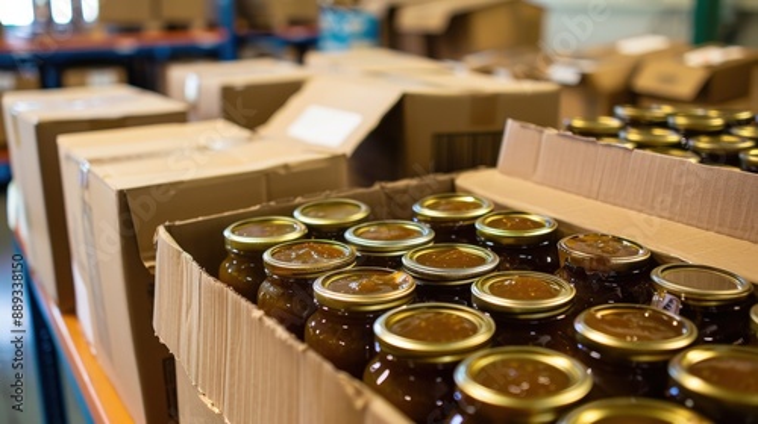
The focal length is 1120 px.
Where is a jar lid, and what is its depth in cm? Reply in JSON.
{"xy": [523, 380], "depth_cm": 59.3}
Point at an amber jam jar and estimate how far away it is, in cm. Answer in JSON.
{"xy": [629, 347], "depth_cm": 60.5}
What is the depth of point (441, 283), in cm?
69.4
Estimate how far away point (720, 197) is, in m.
0.749
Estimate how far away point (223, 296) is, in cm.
66.4
